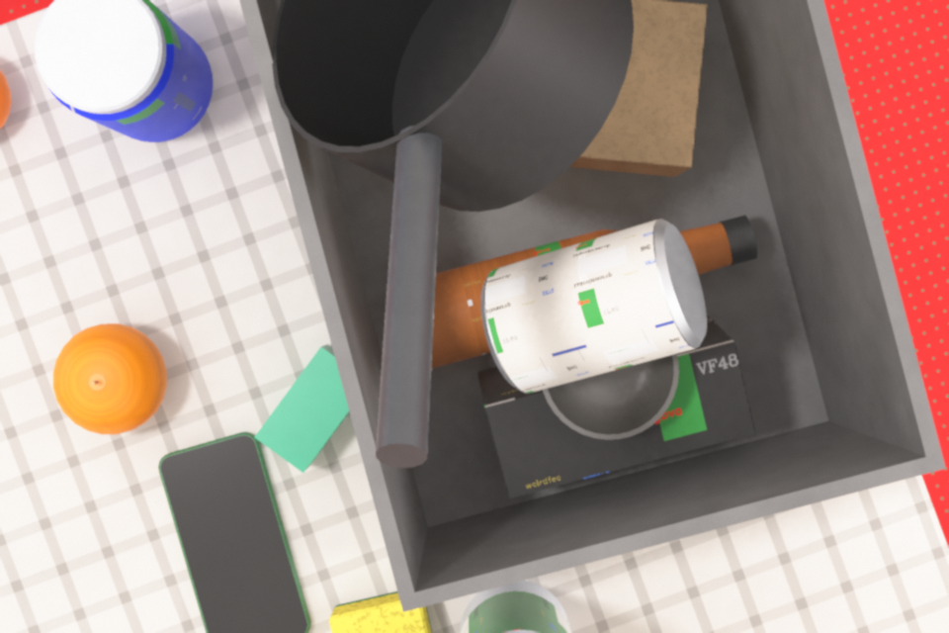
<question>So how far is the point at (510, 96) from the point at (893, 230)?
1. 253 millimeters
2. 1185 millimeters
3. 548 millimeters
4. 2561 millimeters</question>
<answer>2.</answer>
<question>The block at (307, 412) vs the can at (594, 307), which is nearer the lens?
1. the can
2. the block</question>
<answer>1.</answer>
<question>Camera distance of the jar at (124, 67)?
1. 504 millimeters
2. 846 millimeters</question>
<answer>2.</answer>
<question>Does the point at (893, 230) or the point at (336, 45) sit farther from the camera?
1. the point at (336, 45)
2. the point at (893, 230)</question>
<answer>2.</answer>
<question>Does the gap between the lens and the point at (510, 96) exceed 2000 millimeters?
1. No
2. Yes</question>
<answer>1.</answer>
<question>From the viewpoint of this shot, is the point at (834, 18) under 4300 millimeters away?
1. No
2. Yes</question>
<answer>2.</answer>
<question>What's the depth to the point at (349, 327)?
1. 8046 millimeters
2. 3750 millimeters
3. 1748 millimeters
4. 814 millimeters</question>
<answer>4.</answer>
